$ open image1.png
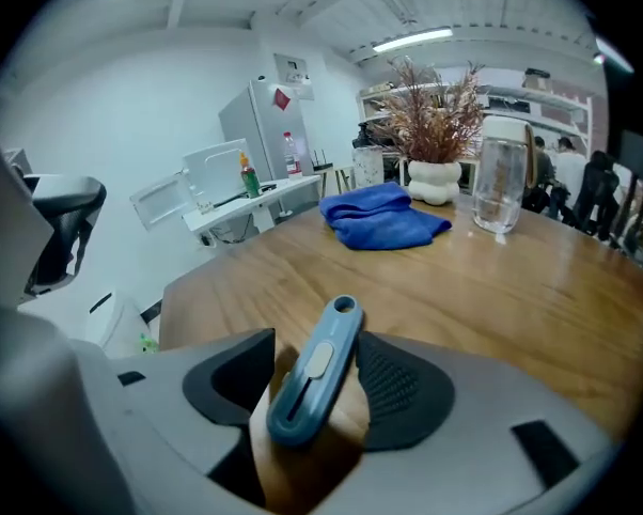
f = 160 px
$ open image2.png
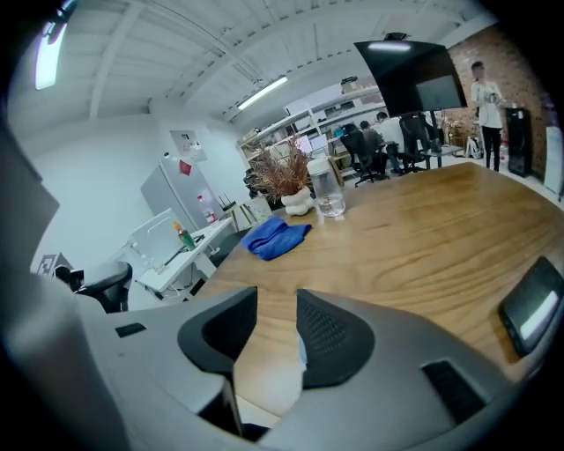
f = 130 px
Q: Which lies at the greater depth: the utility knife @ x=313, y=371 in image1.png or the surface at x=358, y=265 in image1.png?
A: Farther: the surface at x=358, y=265 in image1.png
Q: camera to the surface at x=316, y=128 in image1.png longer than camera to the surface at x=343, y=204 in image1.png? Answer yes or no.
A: Yes.
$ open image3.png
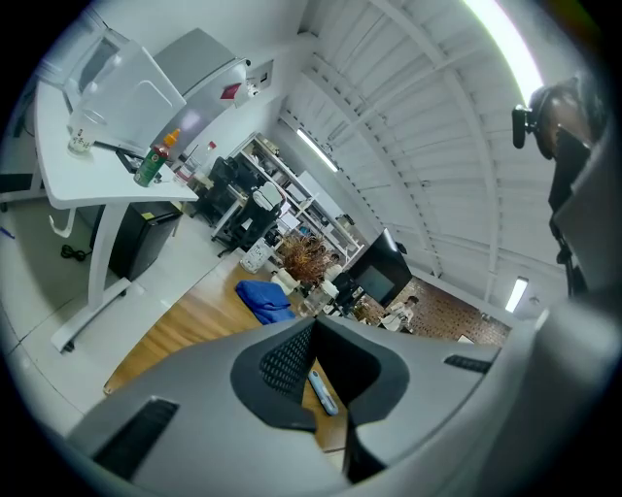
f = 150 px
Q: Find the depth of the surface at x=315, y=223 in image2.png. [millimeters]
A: That's 387 mm.
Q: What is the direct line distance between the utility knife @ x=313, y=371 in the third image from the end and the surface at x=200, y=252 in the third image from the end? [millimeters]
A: It's about 1844 mm.
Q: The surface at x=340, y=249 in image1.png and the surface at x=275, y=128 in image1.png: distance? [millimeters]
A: Somewhere around 1341 mm.
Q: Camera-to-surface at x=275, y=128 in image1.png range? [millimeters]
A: The camera is 1032 mm from the surface at x=275, y=128 in image1.png.
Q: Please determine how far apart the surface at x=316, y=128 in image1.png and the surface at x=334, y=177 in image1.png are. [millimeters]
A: It's about 736 mm.
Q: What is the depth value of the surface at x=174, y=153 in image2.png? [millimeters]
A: The depth is 1459 mm.
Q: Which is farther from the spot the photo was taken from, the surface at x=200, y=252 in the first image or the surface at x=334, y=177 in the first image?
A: That's the surface at x=334, y=177 in the first image.
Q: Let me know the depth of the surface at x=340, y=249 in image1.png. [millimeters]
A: I'd say 218 mm.
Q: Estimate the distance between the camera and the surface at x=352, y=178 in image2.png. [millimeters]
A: About 2876 mm from the camera.
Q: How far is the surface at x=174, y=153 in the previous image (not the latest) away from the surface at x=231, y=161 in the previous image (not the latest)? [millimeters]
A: Estimated: 1419 mm.
